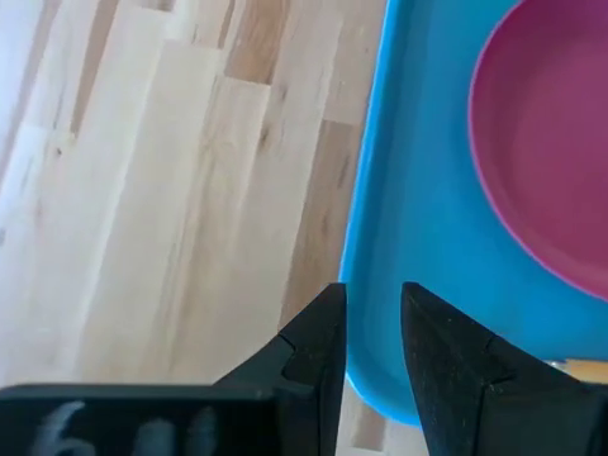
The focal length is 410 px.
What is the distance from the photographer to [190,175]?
1.041 ft

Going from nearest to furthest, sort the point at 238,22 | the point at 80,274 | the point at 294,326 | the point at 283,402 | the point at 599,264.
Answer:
1. the point at 283,402
2. the point at 294,326
3. the point at 599,264
4. the point at 80,274
5. the point at 238,22

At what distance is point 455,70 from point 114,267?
0.985 ft

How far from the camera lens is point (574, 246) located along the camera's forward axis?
28.3 centimetres

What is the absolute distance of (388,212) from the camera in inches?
11.89

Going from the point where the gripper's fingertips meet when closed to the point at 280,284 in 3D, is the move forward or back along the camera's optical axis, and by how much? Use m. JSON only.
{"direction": "forward", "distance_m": 0.194}

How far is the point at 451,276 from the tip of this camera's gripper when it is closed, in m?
0.206

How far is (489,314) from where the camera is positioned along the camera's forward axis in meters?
0.287

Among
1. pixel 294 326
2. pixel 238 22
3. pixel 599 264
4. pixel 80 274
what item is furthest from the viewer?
pixel 238 22

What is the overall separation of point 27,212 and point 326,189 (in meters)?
0.221

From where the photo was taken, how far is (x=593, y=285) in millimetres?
257

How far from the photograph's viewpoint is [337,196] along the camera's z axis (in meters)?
0.309

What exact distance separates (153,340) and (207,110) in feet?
0.574

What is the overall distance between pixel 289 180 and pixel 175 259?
10.1 centimetres

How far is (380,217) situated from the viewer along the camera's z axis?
0.301 metres

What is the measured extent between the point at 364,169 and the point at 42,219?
0.239m

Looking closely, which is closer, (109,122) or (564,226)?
(564,226)

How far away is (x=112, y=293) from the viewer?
307 mm

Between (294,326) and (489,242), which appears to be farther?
(489,242)

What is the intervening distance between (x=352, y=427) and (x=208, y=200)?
194 mm

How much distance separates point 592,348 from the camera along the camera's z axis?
0.279 metres

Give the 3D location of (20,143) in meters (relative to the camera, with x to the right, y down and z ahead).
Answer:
(-0.212, -0.064, 0.327)

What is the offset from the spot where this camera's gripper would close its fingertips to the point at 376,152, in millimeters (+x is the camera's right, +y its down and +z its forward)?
(33, -75, 188)

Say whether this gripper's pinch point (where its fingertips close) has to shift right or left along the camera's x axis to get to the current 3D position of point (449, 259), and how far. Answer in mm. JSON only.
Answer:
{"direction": "right", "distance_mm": 87}

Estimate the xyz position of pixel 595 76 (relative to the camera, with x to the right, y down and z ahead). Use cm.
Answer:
(23.2, -12.1, 30.4)

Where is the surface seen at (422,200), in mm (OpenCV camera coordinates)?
(89, -21, 303)

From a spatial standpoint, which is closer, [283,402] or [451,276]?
[283,402]
